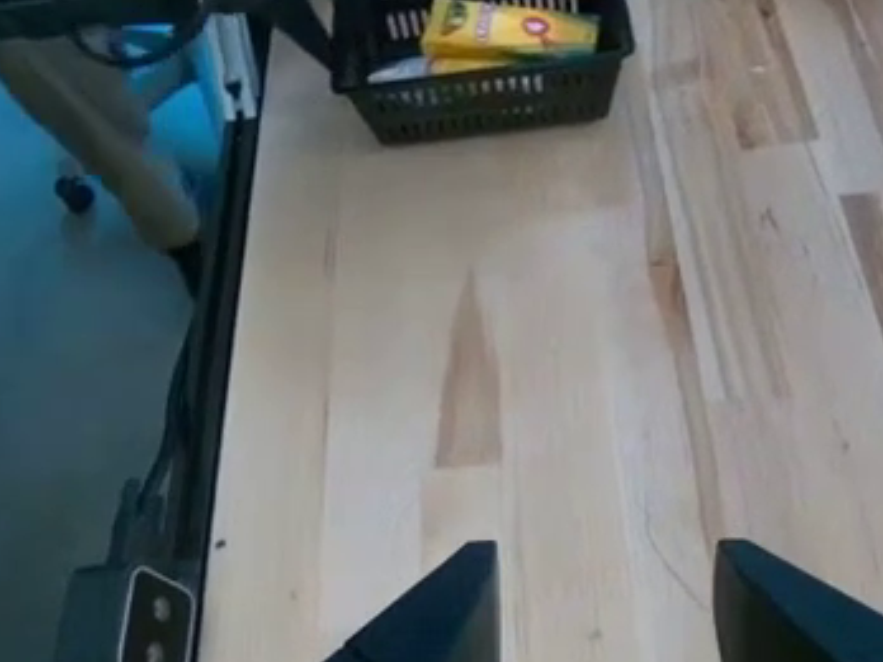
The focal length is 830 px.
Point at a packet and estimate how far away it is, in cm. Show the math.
Position in the image: (511, 31)
Opposite edges: (428, 26), (595, 35)
Apparent size = sqrt((595 - 428)^2 + (35 - 26)^2) = 167 px
True size: about 9.4 cm
Distance from the camera = focal length * true size / apparent size = 830 * 9.4 / 167 = 46.7 cm
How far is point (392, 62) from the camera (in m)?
0.486
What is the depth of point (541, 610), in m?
0.341
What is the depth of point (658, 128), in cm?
46.0
